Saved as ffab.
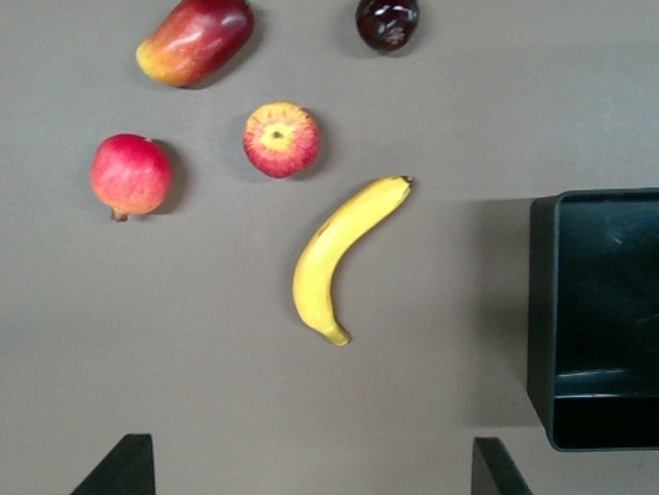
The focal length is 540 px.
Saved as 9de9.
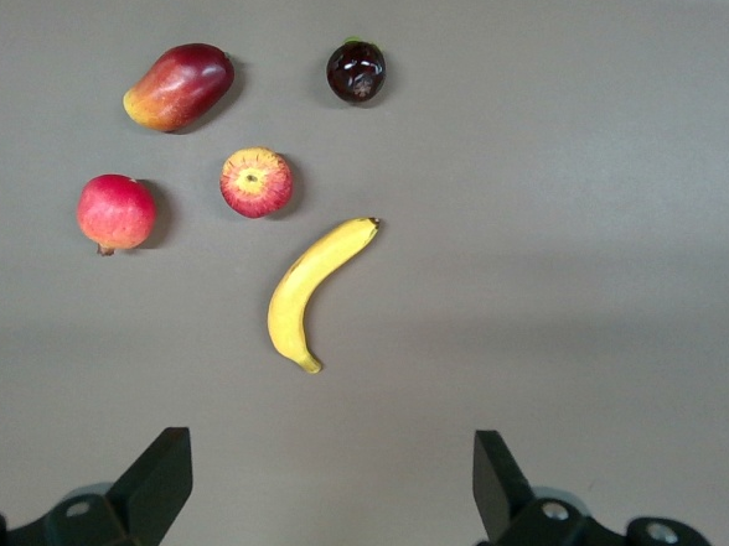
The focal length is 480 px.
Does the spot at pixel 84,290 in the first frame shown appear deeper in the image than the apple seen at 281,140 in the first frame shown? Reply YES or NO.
YES.
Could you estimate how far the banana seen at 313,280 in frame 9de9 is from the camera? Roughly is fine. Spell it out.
Five hundred twenty-two millimetres.
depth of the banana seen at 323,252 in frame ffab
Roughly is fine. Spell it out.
Five hundred forty-eight millimetres.
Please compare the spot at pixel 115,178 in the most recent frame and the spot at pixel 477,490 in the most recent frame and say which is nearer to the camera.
The spot at pixel 477,490 in the most recent frame.
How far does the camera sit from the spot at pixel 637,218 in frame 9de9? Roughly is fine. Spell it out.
Five hundred thirty-nine millimetres.
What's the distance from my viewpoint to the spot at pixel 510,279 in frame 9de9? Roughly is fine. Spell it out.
Five hundred fifty-one millimetres.
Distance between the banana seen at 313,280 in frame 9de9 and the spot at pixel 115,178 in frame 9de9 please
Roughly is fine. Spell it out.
Two hundred twenty-nine millimetres.
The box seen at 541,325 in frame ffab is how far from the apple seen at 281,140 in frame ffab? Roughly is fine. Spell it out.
Three hundred six millimetres.
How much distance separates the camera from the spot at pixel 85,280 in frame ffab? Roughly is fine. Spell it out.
Six hundred ten millimetres.
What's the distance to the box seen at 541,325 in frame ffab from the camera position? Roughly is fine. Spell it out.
Five hundred eighteen millimetres.
